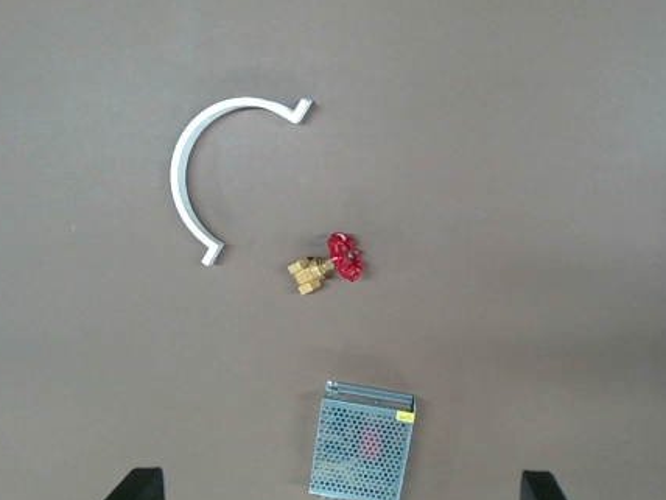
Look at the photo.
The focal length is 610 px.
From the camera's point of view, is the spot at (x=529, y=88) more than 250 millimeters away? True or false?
true
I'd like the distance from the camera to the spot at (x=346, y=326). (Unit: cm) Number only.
65.3
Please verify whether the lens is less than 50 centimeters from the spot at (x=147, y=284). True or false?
false
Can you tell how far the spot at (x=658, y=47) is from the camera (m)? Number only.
0.583
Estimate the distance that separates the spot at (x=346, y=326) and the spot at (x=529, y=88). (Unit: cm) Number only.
31.2
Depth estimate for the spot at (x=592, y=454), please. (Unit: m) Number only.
0.640
